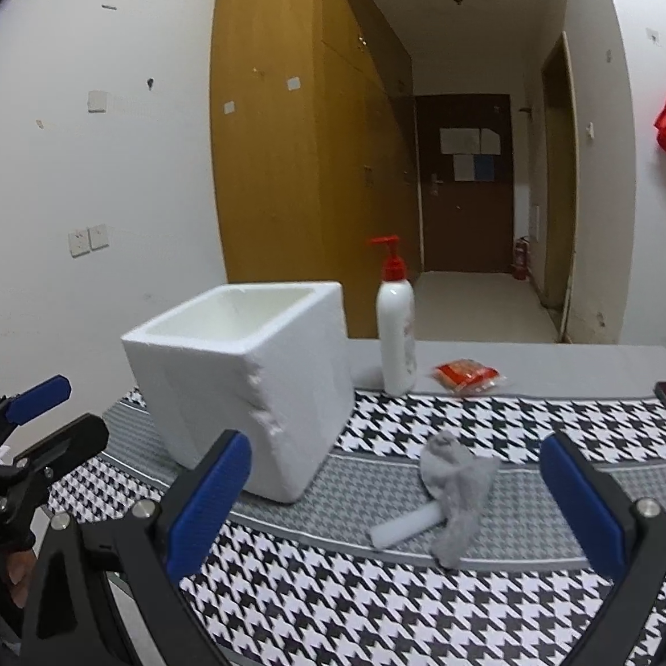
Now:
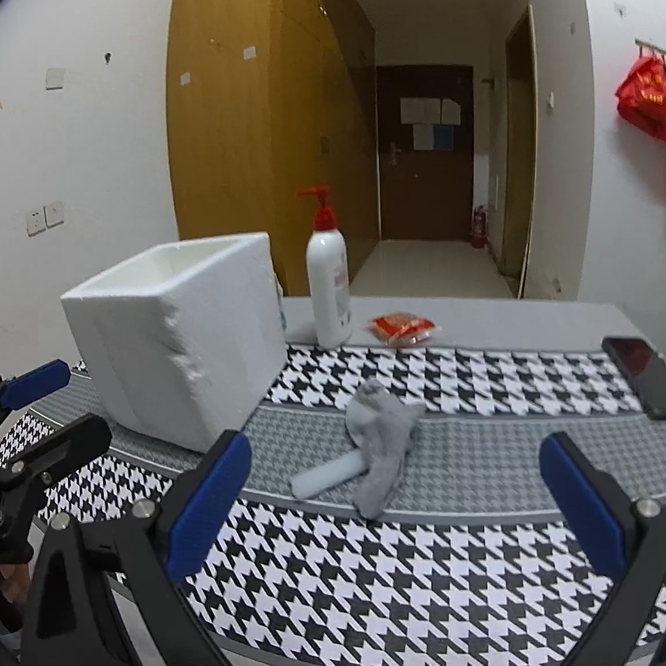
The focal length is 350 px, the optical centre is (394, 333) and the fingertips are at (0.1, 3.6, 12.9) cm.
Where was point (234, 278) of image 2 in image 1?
[311, 331]
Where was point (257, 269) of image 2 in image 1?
[332, 320]
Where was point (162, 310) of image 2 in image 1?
[245, 368]
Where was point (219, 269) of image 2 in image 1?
[299, 323]
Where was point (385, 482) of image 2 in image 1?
[465, 534]
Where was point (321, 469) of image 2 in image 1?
[398, 521]
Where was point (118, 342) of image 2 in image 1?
[191, 392]
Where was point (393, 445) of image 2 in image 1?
[474, 500]
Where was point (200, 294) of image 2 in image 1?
[281, 350]
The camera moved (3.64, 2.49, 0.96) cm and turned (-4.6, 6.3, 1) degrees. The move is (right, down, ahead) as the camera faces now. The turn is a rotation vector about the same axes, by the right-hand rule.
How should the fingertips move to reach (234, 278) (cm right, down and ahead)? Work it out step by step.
In image 1: (311, 331)
Lens distortion: too large to triangulate
Depth ~ 29.1 cm
Right of the camera ~ -14.5 cm
Down from the camera ~ -5.0 cm
Offset = (right, down, depth) - fingertips = (-14.5, -5.0, 29.1) - (0.1, 3.6, 12.9) = (-14.6, -8.6, 16.2) cm
Between the fingers? no
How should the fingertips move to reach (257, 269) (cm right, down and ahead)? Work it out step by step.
In image 1: (332, 320)
Lens distortion: too large to triangulate
Depth ~ 33.1 cm
Right of the camera ~ -13.8 cm
Down from the camera ~ -6.4 cm
Offset = (right, down, depth) - fingertips = (-13.8, -6.4, 33.1) - (0.1, 3.6, 12.9) = (-13.9, -10.0, 20.2) cm
Between the fingers? no
